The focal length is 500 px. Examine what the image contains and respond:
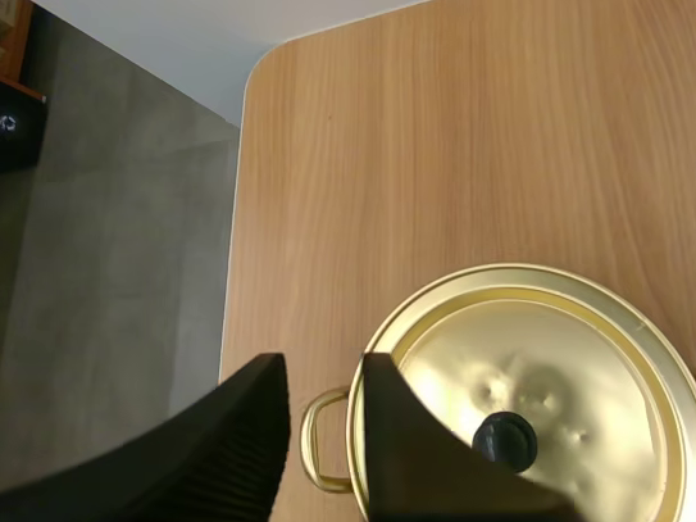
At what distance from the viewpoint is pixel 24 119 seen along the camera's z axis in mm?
2147

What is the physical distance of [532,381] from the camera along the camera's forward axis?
278 mm

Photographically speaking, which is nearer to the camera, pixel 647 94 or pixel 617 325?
pixel 617 325

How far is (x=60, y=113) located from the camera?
2.17 m

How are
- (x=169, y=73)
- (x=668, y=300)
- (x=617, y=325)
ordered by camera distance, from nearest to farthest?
(x=617, y=325) < (x=668, y=300) < (x=169, y=73)

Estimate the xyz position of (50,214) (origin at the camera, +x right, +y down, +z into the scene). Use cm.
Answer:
(-118.8, -18.6, 204.9)

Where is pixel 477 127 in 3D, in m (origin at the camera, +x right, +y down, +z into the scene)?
(0.095, -0.098, 0.359)

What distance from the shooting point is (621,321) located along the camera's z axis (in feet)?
0.77

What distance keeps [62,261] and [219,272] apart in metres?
0.80

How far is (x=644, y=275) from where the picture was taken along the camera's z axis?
0.29 meters

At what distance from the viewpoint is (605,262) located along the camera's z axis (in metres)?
0.30

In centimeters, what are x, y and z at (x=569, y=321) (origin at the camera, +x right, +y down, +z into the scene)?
(11.8, 3.2, 26.0)

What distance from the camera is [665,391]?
0.22m

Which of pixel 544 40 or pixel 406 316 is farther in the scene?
pixel 544 40

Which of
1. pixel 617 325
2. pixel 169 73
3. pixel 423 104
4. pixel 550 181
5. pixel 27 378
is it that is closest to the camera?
pixel 617 325

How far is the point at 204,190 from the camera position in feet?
5.48

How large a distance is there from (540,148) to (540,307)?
0.416ft

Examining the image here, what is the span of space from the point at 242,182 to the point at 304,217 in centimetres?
8.0

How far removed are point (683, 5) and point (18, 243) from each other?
2399mm

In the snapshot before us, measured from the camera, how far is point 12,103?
2093 mm

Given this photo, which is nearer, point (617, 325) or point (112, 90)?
point (617, 325)

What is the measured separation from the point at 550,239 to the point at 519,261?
0.96 inches

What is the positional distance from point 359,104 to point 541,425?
28.0cm
